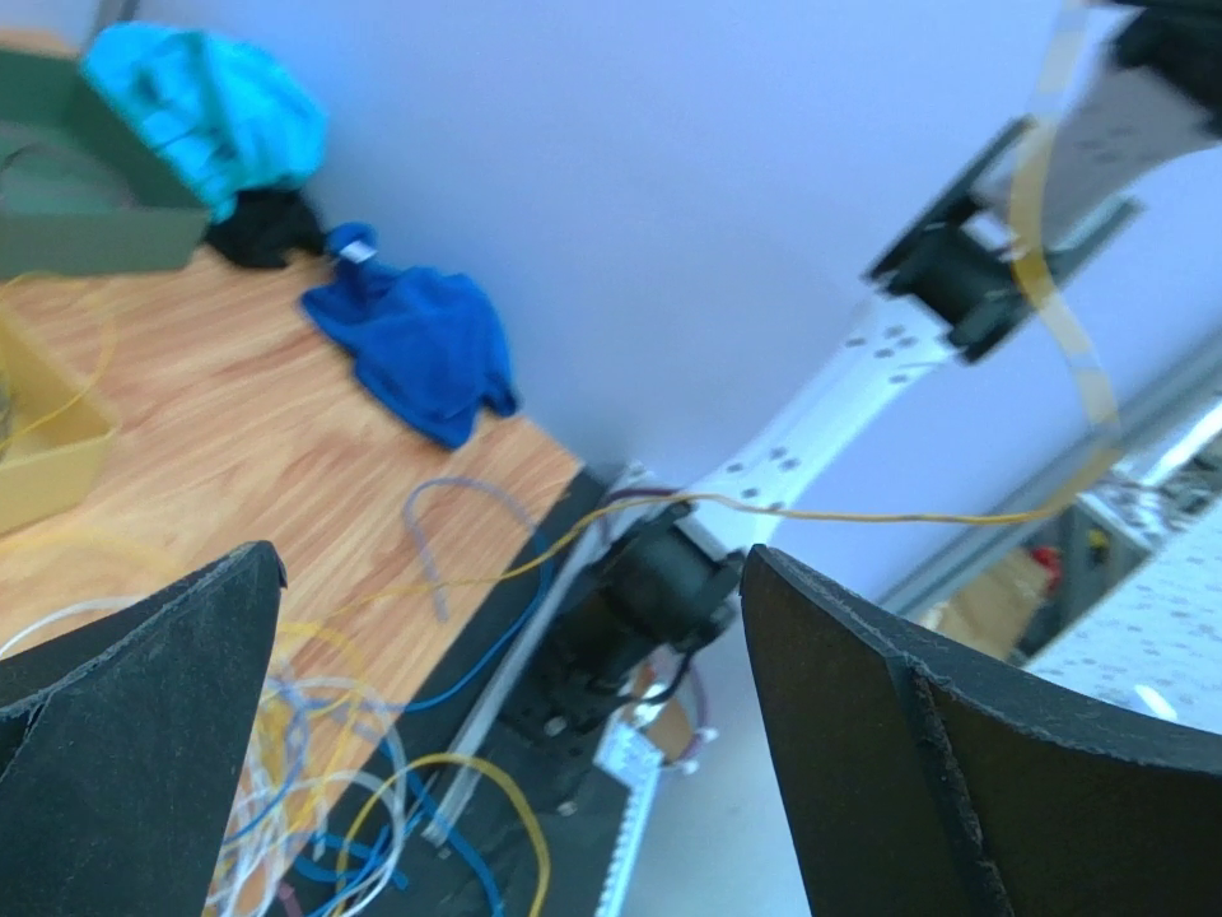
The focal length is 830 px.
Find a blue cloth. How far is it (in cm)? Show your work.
Pixel: (414, 320)
Endpoints: (329, 243), (501, 415)
Span in the image = √((501 - 329)² + (415 - 243)²) = 243 px
True span ≈ 22.5 cm
Distance = focal length · true span / span in the image = 830 · 22.5 / 243 = 76.9 cm
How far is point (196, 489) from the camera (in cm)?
52.4
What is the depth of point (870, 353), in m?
0.500
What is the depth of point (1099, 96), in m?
0.356
